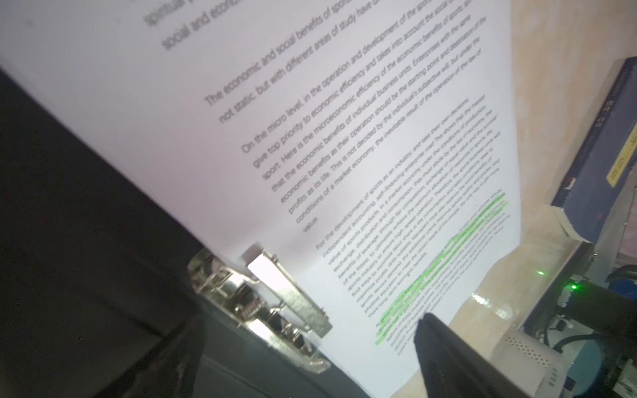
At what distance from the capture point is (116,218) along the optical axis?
0.255 ft

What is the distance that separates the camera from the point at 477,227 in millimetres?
195

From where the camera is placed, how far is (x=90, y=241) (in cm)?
7.6

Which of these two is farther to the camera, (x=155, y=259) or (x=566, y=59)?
(x=566, y=59)

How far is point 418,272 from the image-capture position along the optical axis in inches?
6.78

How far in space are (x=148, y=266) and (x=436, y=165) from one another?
6.55 inches

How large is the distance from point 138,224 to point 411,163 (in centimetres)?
14.0

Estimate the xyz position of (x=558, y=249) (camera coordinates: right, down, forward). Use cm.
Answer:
(36.3, 7.0, 32.7)

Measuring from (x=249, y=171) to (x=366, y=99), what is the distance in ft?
0.22

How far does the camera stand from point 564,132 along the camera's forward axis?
0.766ft

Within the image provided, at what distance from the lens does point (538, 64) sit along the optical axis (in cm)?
17.8

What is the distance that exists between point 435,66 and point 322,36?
0.07 m

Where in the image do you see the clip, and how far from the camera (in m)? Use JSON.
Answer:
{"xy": [283, 303], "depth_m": 0.118}

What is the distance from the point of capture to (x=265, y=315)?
0.370 ft

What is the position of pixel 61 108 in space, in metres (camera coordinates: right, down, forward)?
(-0.074, -0.025, 0.066)

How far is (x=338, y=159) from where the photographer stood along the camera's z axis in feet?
0.37

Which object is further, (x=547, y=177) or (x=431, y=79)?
(x=547, y=177)

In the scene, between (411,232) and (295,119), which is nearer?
(295,119)
